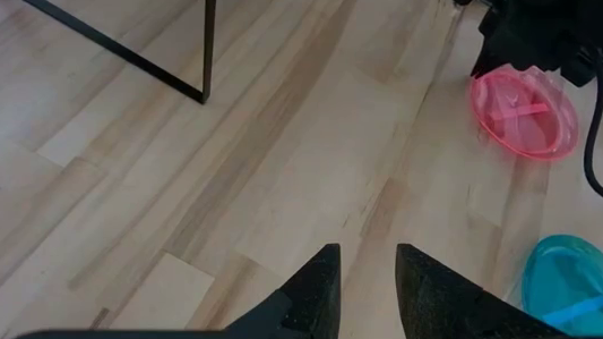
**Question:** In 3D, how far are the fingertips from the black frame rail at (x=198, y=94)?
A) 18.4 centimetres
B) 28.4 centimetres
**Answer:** B)

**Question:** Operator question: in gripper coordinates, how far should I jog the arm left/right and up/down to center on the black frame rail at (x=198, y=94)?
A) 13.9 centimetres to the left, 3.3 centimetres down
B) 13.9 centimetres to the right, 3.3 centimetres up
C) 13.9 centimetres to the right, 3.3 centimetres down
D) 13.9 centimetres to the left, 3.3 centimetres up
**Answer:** D)

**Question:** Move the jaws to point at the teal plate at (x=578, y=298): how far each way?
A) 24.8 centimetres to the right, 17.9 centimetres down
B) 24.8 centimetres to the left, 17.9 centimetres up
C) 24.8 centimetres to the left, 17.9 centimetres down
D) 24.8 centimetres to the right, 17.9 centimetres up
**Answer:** A)

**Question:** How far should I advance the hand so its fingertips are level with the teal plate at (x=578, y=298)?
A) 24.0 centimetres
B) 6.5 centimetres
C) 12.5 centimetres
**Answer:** A)

